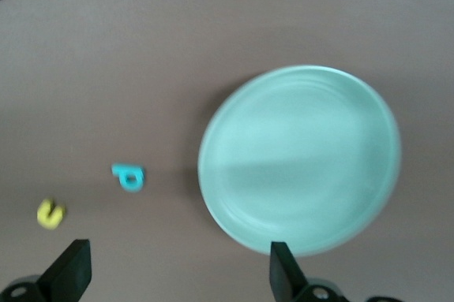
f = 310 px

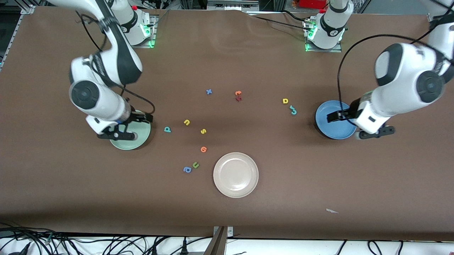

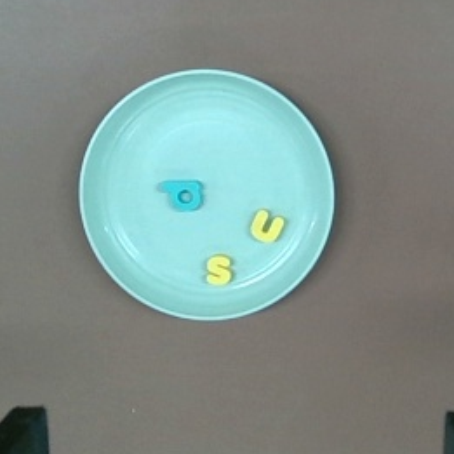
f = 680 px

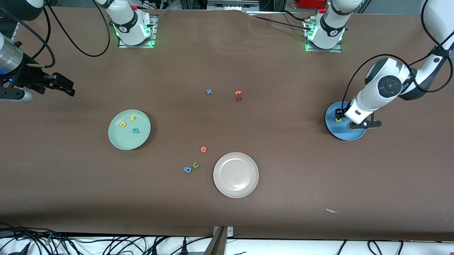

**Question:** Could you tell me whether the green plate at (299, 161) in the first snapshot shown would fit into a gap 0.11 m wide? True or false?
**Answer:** False.

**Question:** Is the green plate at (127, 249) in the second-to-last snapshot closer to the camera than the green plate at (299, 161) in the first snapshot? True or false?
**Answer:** False.

